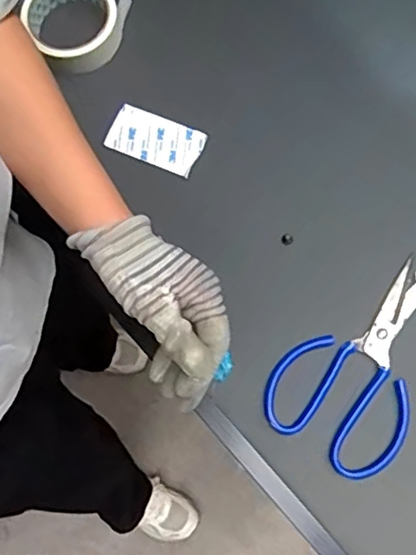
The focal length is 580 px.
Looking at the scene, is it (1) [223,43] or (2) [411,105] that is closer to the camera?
(2) [411,105]

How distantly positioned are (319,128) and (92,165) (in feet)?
1.19

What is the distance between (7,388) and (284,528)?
957 millimetres

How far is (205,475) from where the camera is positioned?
135.7cm

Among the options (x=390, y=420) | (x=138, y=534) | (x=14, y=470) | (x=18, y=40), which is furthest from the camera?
(x=138, y=534)

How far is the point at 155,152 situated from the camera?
553 mm

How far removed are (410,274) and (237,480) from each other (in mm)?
968

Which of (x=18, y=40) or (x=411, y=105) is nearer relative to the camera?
(x=18, y=40)

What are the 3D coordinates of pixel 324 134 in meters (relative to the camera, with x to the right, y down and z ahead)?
(0.137, -0.169, 0.678)

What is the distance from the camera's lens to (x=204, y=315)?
395mm

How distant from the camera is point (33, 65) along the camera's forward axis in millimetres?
399

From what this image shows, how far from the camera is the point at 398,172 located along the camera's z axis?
643 mm

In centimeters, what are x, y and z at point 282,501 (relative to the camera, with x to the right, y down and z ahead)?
(5.9, 17.7, 46.4)

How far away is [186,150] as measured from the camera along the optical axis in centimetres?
55.4

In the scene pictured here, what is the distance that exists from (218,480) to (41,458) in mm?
694

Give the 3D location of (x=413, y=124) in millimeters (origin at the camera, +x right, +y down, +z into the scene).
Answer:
(222, -166, 622)

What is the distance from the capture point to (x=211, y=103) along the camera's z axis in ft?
2.38

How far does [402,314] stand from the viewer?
0.51m

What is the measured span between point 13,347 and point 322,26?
1.592 feet

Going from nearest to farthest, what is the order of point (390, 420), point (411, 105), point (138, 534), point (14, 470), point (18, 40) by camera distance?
point (18, 40) → point (390, 420) → point (411, 105) → point (14, 470) → point (138, 534)

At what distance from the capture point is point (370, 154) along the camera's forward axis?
65.5cm

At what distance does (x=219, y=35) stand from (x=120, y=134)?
24.8 cm

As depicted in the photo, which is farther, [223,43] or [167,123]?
[223,43]
